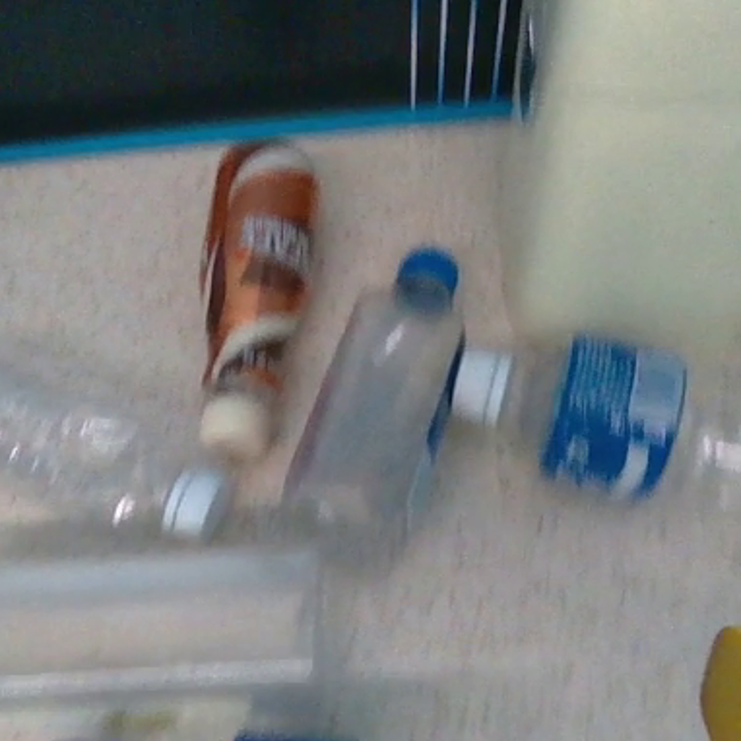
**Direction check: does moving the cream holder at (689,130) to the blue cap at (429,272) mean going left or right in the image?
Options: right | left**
left

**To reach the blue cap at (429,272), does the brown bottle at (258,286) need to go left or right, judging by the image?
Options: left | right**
right

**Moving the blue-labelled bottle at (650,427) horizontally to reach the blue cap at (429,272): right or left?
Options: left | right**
left

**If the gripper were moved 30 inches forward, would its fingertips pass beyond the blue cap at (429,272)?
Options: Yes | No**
Yes

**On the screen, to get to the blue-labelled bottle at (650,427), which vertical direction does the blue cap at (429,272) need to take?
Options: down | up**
down

